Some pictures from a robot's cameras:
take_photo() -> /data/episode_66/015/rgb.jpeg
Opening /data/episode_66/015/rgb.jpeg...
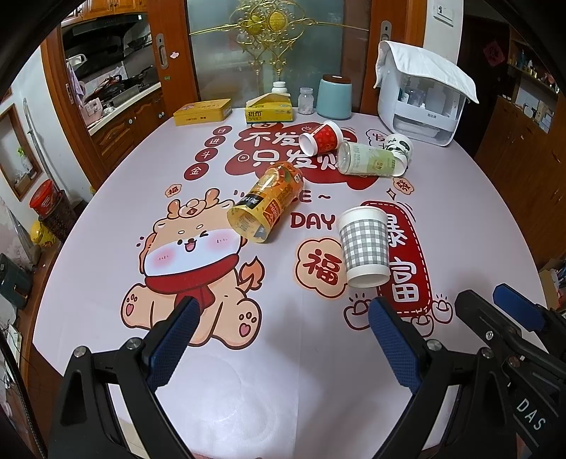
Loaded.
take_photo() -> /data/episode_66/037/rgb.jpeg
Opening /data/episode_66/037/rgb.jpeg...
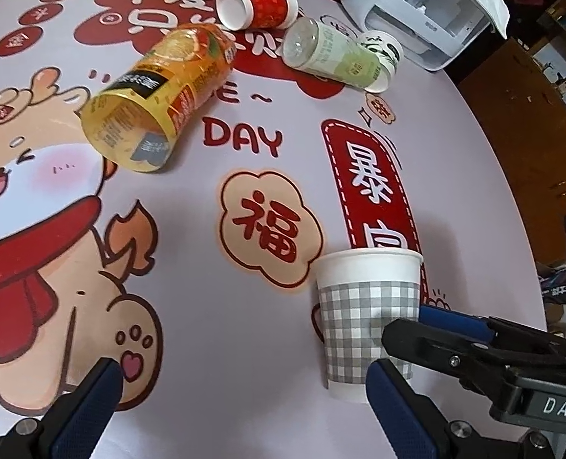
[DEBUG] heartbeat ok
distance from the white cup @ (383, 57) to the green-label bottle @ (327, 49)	4.2 in
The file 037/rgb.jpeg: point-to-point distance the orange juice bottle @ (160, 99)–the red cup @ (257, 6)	9.2 in
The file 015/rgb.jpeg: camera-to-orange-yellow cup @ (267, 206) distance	11.0 in
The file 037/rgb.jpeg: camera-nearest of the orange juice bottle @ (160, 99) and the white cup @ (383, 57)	the orange juice bottle
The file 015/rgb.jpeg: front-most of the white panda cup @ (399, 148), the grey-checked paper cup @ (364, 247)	the grey-checked paper cup
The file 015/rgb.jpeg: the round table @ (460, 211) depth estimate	13.9 in
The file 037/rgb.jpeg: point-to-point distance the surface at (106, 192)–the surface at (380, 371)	7.2 in
